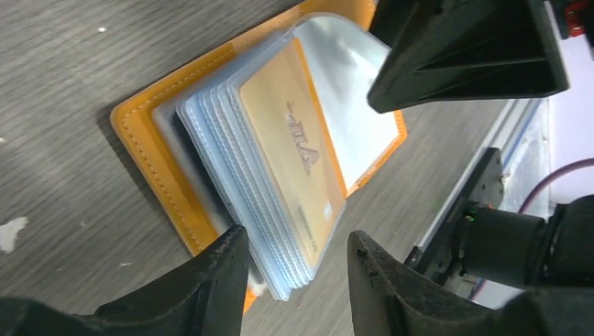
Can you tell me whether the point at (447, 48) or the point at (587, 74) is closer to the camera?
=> the point at (447, 48)
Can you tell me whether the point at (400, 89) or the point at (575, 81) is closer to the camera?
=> the point at (400, 89)
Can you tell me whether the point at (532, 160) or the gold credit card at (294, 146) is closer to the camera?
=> the gold credit card at (294, 146)
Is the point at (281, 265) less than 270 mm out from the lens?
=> yep
